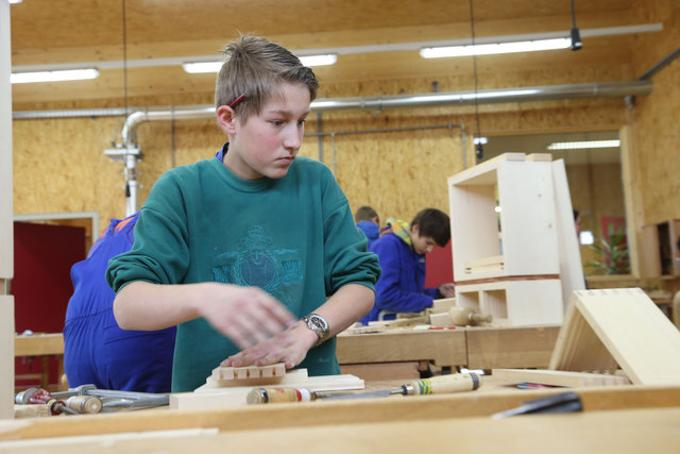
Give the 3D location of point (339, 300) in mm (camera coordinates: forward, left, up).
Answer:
(1534, 1, -181)

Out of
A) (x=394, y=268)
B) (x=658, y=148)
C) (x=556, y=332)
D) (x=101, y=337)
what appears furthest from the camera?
(x=658, y=148)

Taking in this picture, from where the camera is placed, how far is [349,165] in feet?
32.7

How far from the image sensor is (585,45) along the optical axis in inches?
370

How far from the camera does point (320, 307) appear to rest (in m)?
1.51

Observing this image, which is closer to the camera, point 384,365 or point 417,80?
point 384,365

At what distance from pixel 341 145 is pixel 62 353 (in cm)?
617

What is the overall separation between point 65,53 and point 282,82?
952 centimetres

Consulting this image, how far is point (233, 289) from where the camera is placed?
1107 mm

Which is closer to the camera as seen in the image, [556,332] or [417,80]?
[556,332]

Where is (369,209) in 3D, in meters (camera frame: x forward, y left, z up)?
(7.10, -0.33, 0.19)

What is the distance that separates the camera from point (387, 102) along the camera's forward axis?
372 inches

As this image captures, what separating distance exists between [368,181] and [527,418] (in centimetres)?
930

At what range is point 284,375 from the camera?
1298 millimetres

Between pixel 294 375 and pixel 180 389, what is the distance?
38 centimetres

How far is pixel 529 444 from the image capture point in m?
0.60

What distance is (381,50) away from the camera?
9.05 metres

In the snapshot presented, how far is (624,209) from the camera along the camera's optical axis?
9828 millimetres

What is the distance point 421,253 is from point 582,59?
19.3 feet

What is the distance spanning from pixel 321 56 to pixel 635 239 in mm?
5570

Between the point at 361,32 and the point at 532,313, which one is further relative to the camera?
the point at 361,32

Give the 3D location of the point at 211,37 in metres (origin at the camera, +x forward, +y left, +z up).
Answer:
(9.50, 1.95, 2.88)

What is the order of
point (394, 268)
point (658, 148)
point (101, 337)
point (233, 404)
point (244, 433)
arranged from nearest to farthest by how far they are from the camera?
point (244, 433), point (233, 404), point (101, 337), point (394, 268), point (658, 148)
